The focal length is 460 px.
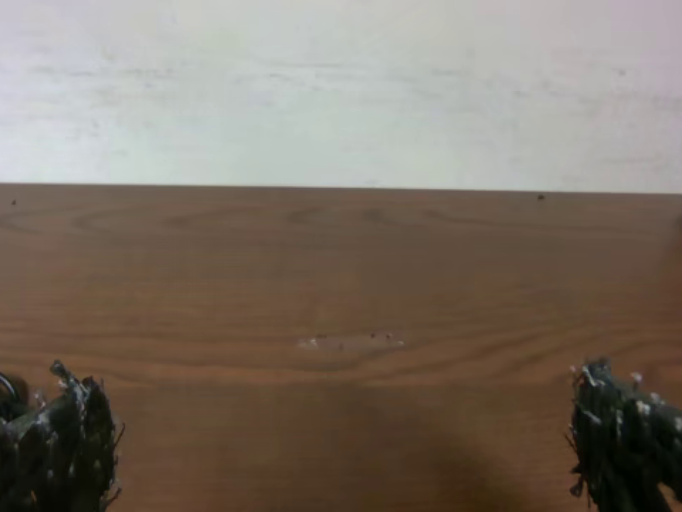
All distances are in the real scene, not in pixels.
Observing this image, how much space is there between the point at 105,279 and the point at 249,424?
22.0 centimetres

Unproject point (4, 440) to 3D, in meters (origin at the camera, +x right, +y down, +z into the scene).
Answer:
(-0.054, 0.029, 0.072)

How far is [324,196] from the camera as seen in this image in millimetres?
593

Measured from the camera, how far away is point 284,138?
0.578m

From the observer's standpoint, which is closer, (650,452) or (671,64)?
(650,452)

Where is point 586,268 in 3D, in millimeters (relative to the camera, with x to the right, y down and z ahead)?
(252, 12, 475)

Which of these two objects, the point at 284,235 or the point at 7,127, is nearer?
the point at 284,235

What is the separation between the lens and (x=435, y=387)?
1.072ft

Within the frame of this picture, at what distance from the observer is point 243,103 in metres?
0.552

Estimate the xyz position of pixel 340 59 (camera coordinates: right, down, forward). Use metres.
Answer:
(-0.001, -0.229, 0.534)

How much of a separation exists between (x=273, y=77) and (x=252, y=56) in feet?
0.108

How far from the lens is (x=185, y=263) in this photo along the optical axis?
0.449 m

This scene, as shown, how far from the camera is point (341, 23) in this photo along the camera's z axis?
51.5 cm

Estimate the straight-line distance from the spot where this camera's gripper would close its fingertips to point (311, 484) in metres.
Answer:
0.190

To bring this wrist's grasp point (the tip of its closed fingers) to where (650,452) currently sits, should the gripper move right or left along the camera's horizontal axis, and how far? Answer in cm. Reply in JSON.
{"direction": "right", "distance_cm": 4.9}

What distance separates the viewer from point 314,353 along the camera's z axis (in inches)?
13.76

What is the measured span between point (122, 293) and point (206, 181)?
0.237 meters

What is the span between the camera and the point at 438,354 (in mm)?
354

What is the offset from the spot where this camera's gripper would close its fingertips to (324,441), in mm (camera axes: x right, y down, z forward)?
(-8, 80, 189)

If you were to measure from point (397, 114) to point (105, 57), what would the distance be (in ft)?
1.133

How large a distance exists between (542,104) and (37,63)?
1.974ft

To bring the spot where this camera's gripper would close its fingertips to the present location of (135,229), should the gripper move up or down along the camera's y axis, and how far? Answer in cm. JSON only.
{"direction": "up", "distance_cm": 6.3}

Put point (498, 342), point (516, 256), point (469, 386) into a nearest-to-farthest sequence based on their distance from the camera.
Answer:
point (469, 386) → point (498, 342) → point (516, 256)

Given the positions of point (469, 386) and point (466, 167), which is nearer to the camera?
point (469, 386)

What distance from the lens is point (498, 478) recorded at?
26.8cm

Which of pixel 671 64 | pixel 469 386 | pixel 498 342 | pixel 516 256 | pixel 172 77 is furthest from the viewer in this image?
pixel 671 64
